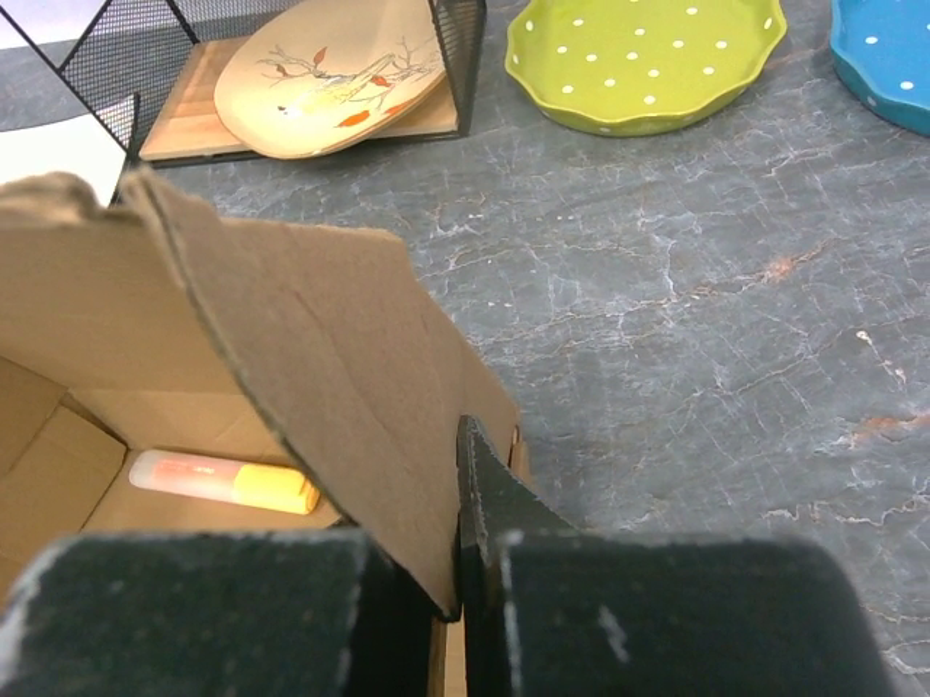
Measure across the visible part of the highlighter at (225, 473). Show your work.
Real size ~ 2.3 cm
Edges: (221, 501), (228, 458)
Apparent size = sqrt((228 - 221)**2 + (501 - 458)**2) = 44 px
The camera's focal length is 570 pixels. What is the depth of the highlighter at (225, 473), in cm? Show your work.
Distance = focal length * real size / apparent size = 570 * 2.3 / 44 = 29.8 cm
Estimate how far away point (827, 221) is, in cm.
33.1
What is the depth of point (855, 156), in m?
0.348
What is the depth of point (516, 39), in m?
0.438
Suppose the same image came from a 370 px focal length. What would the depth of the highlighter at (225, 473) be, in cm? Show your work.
Distance = focal length * real size / apparent size = 370 * 2.3 / 44 = 19.3 cm
